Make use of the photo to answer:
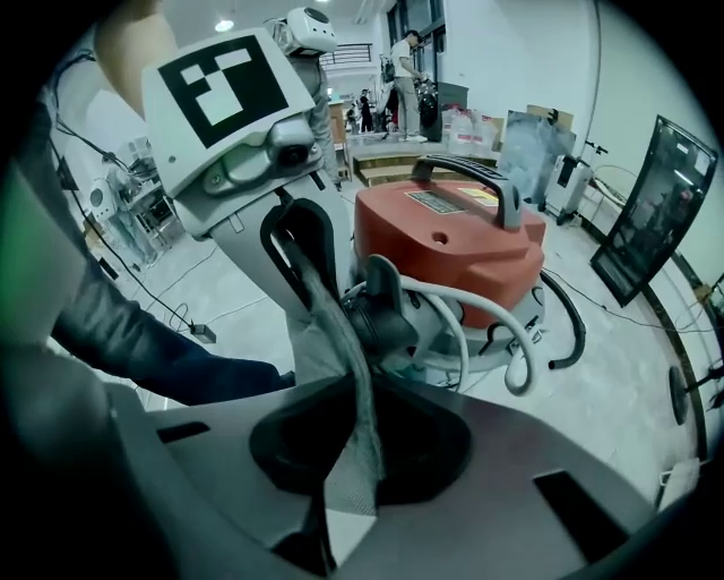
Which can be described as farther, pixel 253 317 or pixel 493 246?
pixel 253 317

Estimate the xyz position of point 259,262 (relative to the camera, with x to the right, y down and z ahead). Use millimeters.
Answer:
(-69, -19, 100)

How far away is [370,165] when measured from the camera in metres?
1.506

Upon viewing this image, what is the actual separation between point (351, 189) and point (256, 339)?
4.656 ft

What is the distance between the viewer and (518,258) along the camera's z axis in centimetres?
11.5

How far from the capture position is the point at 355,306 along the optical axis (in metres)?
0.132

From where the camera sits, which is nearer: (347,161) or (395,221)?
(395,221)

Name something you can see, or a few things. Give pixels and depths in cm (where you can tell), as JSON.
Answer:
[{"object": "inlet", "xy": [379, 305], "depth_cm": 12.9}, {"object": "dust bag", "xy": [346, 453]}, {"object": "white hose", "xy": [518, 330], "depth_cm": 7.5}, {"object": "vacuum cleaner", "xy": [453, 245], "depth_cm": 11.2}, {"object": "black hose", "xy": [578, 331]}, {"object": "dark panel", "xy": [657, 215]}]

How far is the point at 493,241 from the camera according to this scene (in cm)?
11.4

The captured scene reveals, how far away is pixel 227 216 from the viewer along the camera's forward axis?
0.266 feet

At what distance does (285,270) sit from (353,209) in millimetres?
1214

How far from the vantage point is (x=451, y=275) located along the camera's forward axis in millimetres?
118

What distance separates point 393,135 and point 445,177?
1602 mm

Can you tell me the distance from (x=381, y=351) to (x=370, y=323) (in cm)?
2.5

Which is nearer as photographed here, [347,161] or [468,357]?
[468,357]

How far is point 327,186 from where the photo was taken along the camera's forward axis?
0.374 ft

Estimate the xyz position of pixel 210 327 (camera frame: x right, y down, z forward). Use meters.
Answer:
(-0.731, 0.170, 0.633)

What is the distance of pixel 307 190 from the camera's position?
0.348ft
